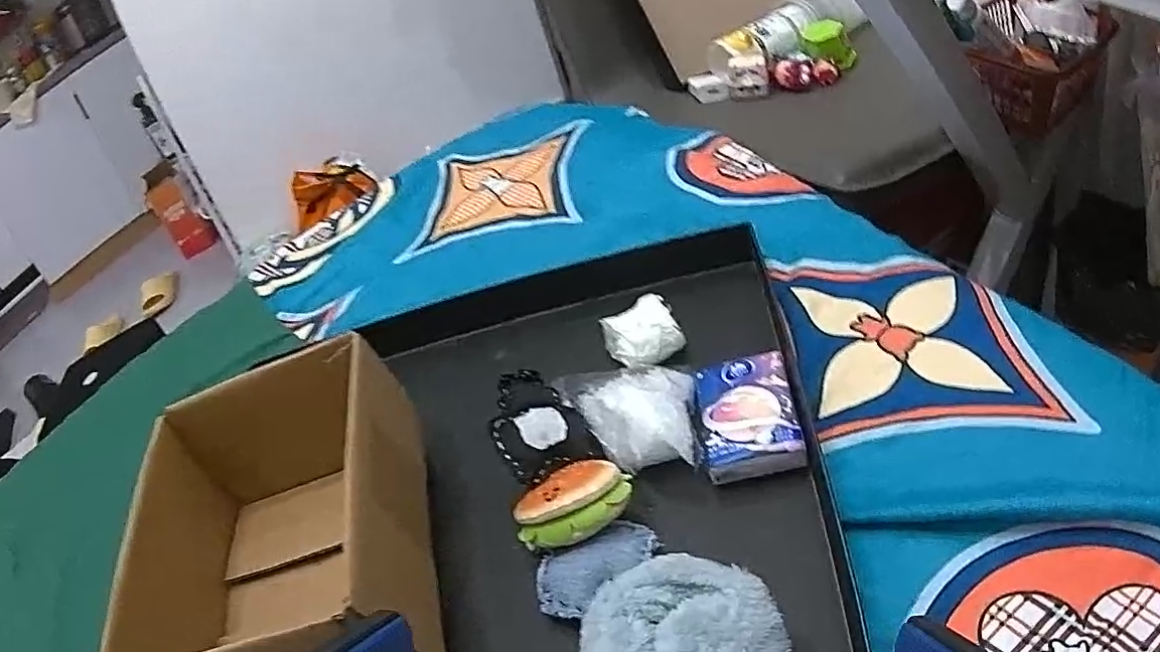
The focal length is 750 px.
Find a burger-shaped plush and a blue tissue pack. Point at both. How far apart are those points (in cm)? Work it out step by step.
Burger-shaped plush: pixel (577, 498), depth ~ 36.7 cm
Blue tissue pack: pixel (750, 431), depth ~ 39.6 cm
Difference across the image ~ 9.5 cm
Depth difference = 39.6 - 36.7 = 2.9 cm
Distance = sqrt(difference across the image**2 + depth difference**2) = sqrt(9.5**2 + 2.9**2) = 9.9 cm
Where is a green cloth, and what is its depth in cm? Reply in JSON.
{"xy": [28, 557], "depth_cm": 54.1}
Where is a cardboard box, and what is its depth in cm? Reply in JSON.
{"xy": [280, 498], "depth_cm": 46.6}
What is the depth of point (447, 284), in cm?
62.4
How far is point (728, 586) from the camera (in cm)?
30.0
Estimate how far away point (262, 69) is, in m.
1.377
